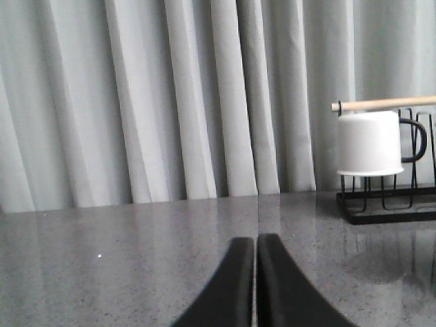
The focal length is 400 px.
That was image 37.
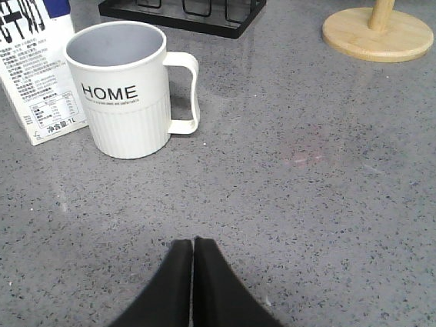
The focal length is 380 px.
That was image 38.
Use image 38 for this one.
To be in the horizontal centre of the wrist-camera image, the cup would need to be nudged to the right.
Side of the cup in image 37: right.
